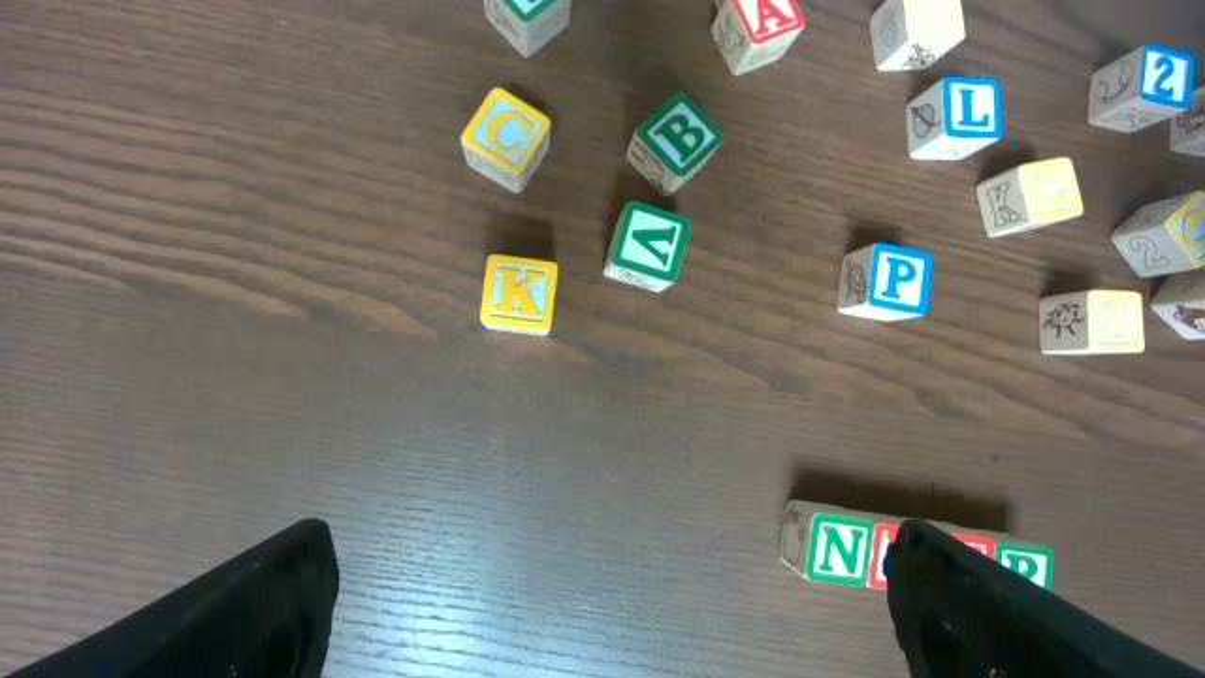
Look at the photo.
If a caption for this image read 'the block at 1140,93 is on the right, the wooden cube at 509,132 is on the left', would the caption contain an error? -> No
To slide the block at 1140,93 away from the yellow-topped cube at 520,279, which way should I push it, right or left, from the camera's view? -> Right
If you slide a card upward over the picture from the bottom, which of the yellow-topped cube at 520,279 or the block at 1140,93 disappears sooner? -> The yellow-topped cube
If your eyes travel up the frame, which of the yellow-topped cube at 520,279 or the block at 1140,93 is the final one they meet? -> The block
